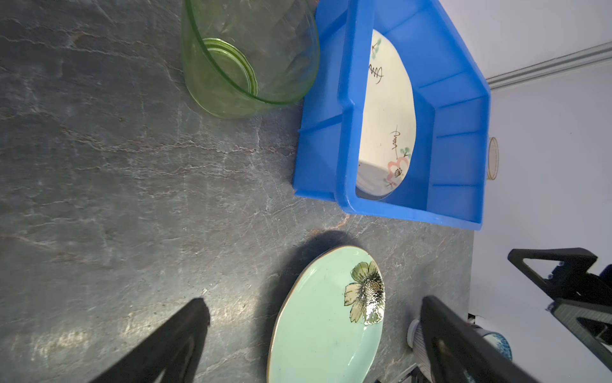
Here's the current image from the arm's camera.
Pixel (x=60, y=93) and pixel (x=223, y=125): which of them is farther from the lens? Tell me briefly.
Answer: Pixel (x=223, y=125), by depth.
What's the distance from my viewpoint to pixel (x=136, y=244)? No need to be exact. Tell me briefly.
Answer: Looks like 16 cm.
I'm trying to figure out how much farther back pixel (x=397, y=45) is than pixel (x=199, y=119). Any idea? No need to be exact. Tell me briefly.
Answer: 12 cm behind.
How far into the scene is pixel (x=343, y=31), counting from the camera? No need to be exact. Tell me briefly.
Answer: About 20 cm.
Looking at this photo, what's the depth of pixel (x=317, y=238)? No need to be exact. Tell me briefly.
Answer: Roughly 28 cm from the viewpoint.
